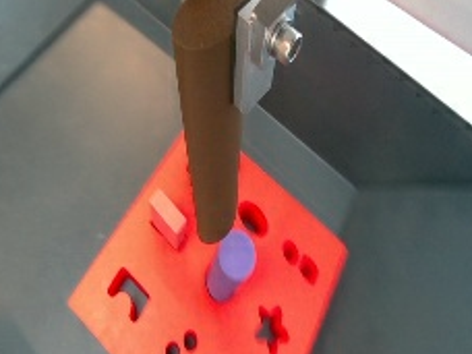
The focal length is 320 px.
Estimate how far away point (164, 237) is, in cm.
37.4
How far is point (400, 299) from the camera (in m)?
0.354
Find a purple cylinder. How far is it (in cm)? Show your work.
Location: (234, 261)
Edges: (213, 259), (249, 274)
Span in the image = sqrt((249 - 213)^2 + (274 - 259)^2) = 39 px
Physical span: about 3.2 cm
Distance from the camera = focal length * physical span / span in the image = 320 * 3.2 / 39 = 26.3 cm
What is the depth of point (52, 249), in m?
0.403
